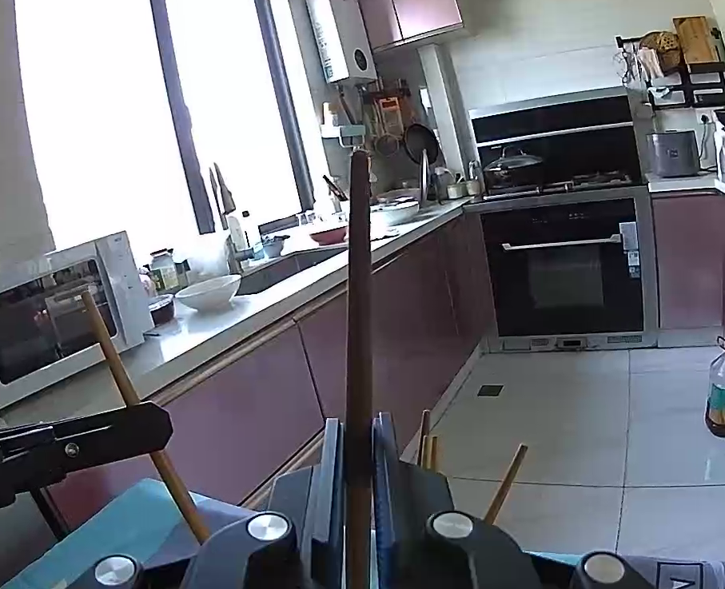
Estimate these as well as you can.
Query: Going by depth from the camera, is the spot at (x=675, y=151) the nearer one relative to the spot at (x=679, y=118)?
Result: yes
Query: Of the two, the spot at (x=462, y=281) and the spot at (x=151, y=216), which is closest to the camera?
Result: the spot at (x=151, y=216)
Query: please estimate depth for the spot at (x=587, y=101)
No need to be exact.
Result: 7 feet
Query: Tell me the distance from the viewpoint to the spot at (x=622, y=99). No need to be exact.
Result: 7 feet
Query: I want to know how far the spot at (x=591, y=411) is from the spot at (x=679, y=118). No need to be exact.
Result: 5 feet
